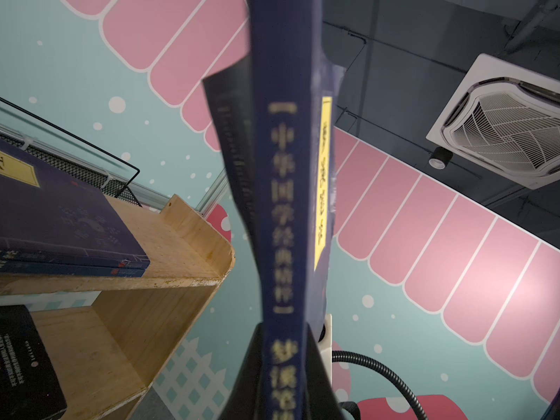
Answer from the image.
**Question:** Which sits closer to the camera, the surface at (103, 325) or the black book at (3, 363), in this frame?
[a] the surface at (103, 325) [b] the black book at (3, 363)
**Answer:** b

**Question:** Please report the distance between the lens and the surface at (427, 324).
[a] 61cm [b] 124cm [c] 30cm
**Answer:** a

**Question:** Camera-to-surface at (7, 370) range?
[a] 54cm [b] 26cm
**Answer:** b

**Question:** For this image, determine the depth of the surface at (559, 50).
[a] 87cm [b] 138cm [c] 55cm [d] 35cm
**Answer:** b

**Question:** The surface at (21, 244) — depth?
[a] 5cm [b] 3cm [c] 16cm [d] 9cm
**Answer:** c

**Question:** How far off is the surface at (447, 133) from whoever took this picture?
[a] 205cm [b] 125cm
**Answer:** a

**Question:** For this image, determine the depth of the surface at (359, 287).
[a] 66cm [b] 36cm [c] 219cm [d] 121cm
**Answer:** a

